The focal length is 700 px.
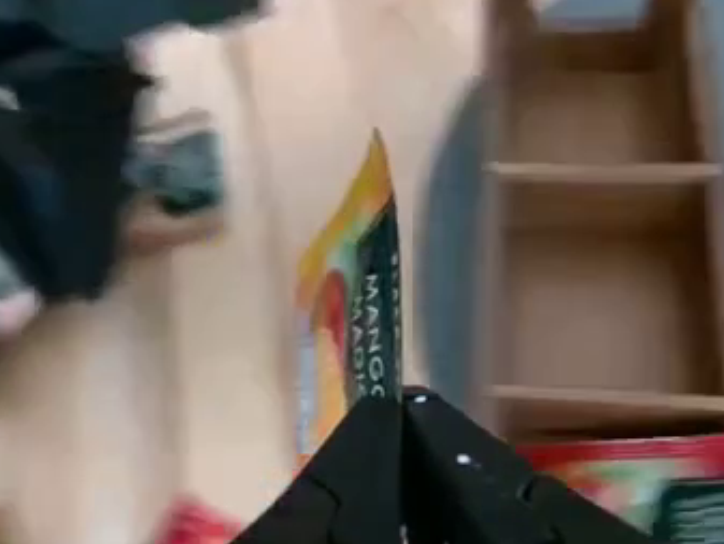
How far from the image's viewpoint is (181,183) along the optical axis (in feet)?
1.01

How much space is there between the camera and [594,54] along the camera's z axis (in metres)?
0.29

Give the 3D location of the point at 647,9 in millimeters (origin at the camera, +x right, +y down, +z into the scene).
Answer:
(107, -98, 269)

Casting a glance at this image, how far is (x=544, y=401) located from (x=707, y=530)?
5.2 centimetres

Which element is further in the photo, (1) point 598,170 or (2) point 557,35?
(2) point 557,35

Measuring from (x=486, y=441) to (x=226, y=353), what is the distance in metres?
0.20

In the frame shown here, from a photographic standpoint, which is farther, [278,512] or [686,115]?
[686,115]

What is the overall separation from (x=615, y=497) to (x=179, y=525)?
14.4 centimetres

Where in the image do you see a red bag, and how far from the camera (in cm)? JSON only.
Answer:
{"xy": [649, 484], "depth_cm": 19.1}

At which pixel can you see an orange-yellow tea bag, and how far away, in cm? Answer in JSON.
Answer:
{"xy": [353, 323], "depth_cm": 13.3}

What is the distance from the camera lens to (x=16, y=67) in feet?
0.66

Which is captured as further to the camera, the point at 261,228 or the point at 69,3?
the point at 261,228

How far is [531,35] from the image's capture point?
28.3 cm

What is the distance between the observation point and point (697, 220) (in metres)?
0.25

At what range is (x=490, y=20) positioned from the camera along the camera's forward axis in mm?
266

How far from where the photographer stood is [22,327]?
287 millimetres

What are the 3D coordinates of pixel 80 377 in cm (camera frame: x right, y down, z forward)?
(-11.2, 4.2, 27.4)

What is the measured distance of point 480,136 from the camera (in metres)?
0.30

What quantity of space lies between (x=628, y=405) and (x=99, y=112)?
0.18 m
